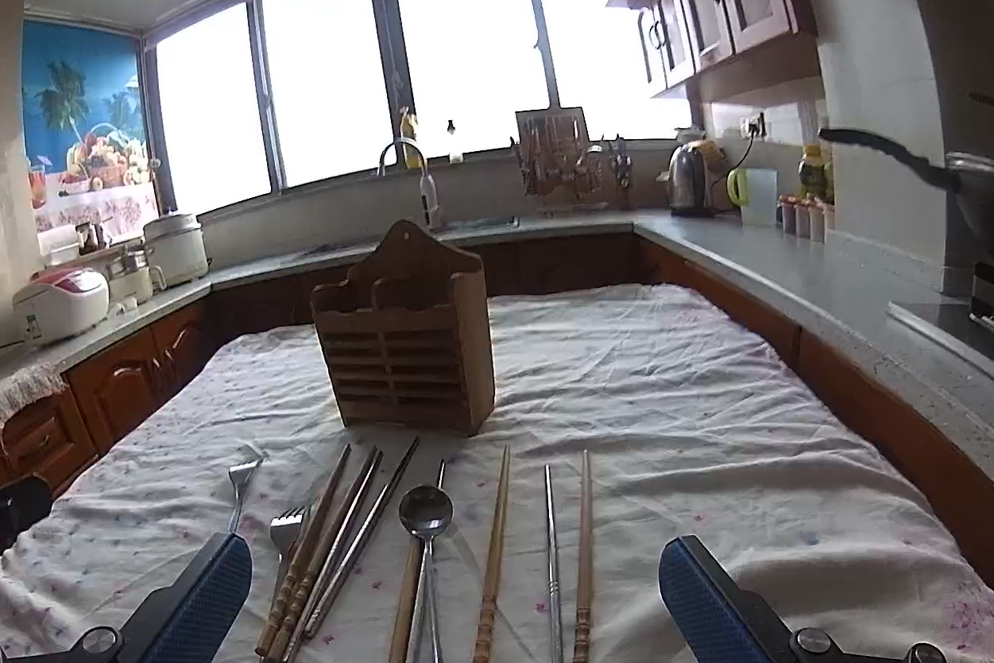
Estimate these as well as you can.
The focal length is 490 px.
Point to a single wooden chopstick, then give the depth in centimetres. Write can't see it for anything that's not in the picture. (493, 589), 25 centimetres
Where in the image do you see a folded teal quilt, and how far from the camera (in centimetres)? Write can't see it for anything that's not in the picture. can't see it
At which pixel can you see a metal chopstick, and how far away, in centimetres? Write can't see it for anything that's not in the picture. (555, 605), 23 centimetres
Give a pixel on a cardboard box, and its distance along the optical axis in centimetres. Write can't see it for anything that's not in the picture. can't see it
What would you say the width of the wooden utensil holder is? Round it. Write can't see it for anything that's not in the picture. Approximately 15 centimetres.
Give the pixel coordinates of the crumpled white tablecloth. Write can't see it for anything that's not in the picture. (721, 422)
